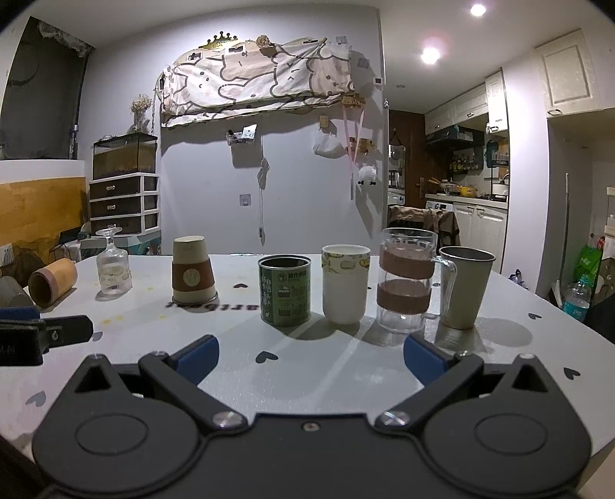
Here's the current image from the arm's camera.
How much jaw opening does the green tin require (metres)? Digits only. 0.066
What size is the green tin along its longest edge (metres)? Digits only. 0.100
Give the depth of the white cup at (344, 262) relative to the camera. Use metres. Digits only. 0.344
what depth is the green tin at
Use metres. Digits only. 0.356
